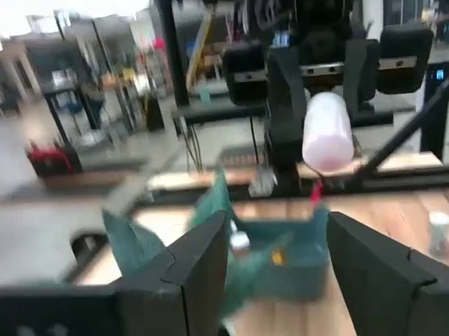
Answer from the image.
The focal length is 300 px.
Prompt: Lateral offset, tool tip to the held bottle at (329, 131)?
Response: right: 40 millimeters

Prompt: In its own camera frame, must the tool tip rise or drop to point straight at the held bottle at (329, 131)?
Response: up

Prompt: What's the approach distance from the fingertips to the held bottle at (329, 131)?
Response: roughly 95 millimeters

